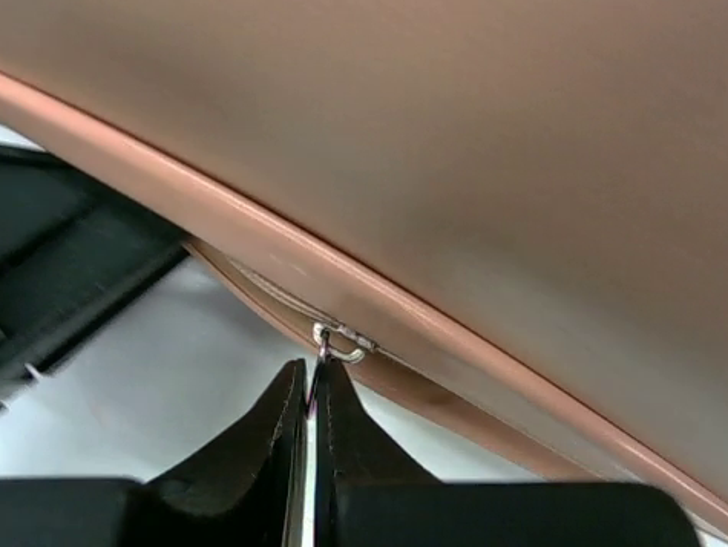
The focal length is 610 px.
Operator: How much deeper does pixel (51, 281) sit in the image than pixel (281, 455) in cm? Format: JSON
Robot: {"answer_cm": 6.2}
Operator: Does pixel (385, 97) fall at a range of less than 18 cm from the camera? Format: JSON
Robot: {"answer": true}
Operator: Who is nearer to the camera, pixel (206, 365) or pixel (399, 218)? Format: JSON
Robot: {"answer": "pixel (399, 218)"}
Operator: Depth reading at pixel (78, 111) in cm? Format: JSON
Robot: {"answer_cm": 12.6}
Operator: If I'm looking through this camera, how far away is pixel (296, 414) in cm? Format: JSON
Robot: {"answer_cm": 10.8}
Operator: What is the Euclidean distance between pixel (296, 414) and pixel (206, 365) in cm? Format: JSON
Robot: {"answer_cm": 15.1}
